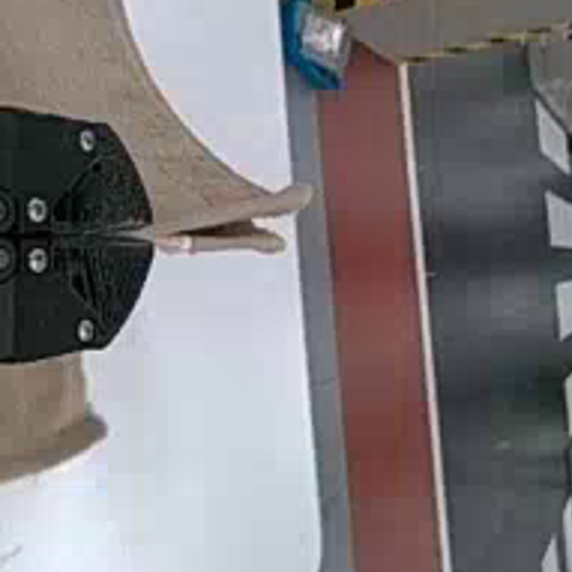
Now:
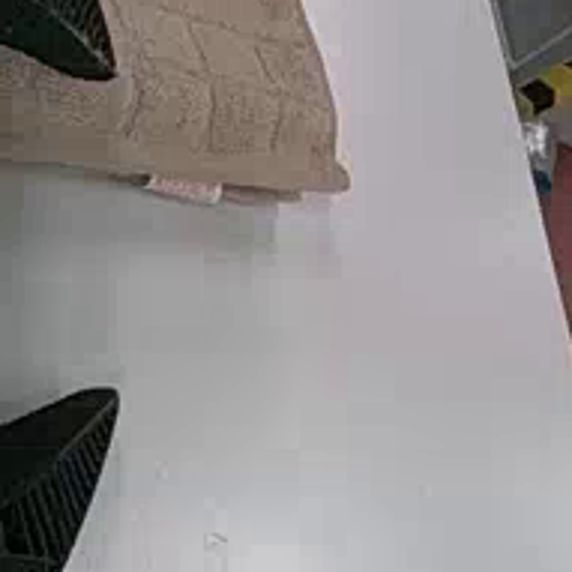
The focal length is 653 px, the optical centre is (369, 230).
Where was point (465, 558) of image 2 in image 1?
[200, 448]
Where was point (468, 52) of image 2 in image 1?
[252, 54]
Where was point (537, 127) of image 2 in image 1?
[334, 25]
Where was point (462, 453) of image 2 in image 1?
[207, 380]
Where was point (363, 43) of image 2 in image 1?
[162, 59]
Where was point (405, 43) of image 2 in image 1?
[199, 54]
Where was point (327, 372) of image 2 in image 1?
hidden
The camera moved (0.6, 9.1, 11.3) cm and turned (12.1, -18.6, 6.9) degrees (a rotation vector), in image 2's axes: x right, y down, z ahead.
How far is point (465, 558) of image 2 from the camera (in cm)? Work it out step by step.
Match in image 1: (200, 448)
Lens distortion: small
Corrected for the turn = (200, 448) rotated by (-12.1, 18.6, -6.9) degrees = (448, 616)
Shift in y = 616 - 558 = 58 px
Pixels from centre = 616 - 230 = 386 px
Depth = (focal length * move down - pixels from centre * move ahead) / shift = (653 * 9.1 - 386 * 11.3) / 58 = (5942.3 - 4361.8) / 58 = 1580.5 / 58 = 27.2 cm
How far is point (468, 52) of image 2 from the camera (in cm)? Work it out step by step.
Match in image 1: (252, 54)
Lens distortion: small
Corrected for the turn = (252, 54) rotated by (-12.1, 18.6, -6.9) degrees = (455, 200)
Shift in y = 200 - 52 = 148 px
Pixels from centre = 200 - 230 = -30 px
Depth = (focal length * move down - pixels from centre * move ahead) / shift = (653 * 9.1 - (-30) * 11.3) / 148 = (5942.3 - (-339)) / 148 = 6281.3 / 148 = 42.4 cm
